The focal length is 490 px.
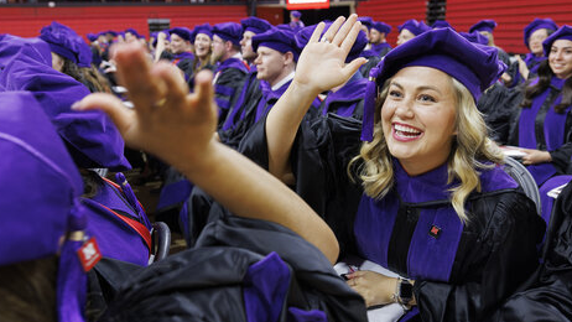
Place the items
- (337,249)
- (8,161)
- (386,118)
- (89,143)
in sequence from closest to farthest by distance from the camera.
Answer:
(8,161)
(337,249)
(89,143)
(386,118)

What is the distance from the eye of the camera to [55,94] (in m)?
1.73

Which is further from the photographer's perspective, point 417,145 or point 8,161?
point 417,145

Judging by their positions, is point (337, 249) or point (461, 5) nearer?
point (337, 249)

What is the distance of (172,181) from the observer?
4799mm

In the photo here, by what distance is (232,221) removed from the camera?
0.97 meters

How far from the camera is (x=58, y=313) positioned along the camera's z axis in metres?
0.71

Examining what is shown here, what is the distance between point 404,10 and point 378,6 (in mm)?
1992

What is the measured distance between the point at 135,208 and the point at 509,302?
4.96 ft

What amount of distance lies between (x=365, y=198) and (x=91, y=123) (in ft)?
3.69

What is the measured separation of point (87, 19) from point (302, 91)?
2099 centimetres

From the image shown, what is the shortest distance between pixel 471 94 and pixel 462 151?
0.24 meters

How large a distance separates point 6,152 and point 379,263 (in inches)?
67.3

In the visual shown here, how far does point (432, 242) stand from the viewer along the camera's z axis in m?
1.91

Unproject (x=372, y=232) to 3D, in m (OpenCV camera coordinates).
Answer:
(0.37, 0.31, 2.09)

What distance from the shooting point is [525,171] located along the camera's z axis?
82.6 inches

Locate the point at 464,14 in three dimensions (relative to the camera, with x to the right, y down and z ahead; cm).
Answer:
(596, -485, 1653)

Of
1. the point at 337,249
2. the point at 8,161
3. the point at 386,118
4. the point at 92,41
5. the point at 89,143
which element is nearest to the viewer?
the point at 8,161

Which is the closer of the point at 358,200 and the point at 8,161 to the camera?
the point at 8,161

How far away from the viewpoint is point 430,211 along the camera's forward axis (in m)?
1.96

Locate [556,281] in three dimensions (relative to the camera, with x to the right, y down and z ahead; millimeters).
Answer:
(1012, 451, 1774)

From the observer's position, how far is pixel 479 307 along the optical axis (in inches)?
70.3

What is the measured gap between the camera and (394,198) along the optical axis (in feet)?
6.74
